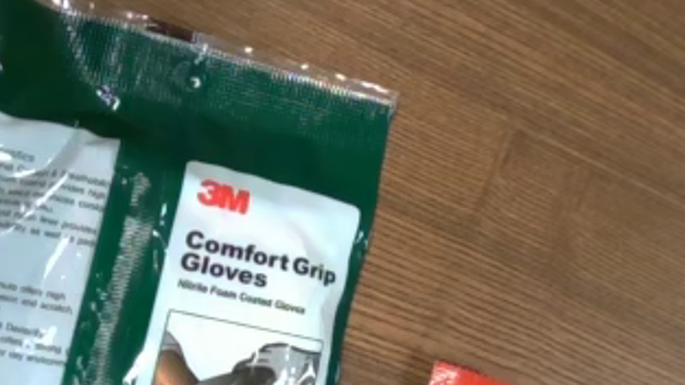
- The surface at (528, 302) and the surface at (200, 322): which of them is farther from the lens? Tell me briefly.
- The surface at (528, 302) is deeper.
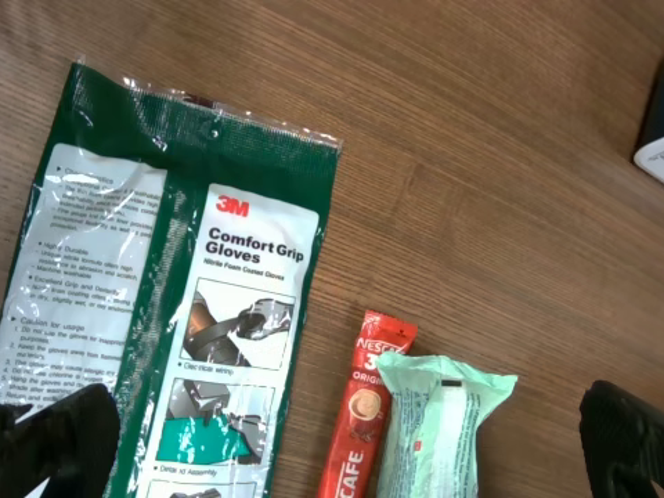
- The surface at (566, 419) and the surface at (325, 320): which of them is farther from the lens? Tell me briefly.
- The surface at (566, 419) is deeper.
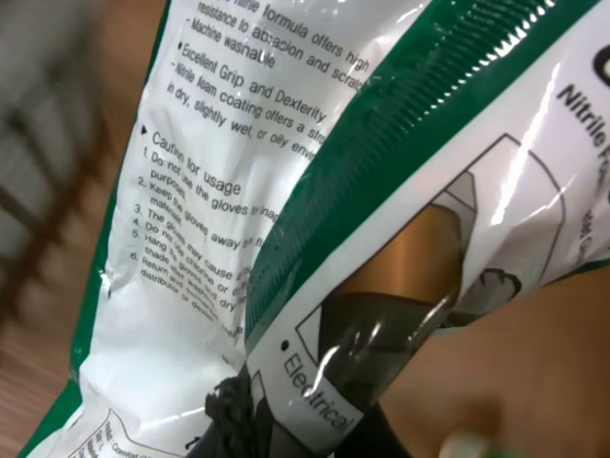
- The surface at (104, 94) and the surface at (568, 372): which of them is farther from the lens? Tell me briefly.
- The surface at (568, 372) is deeper.
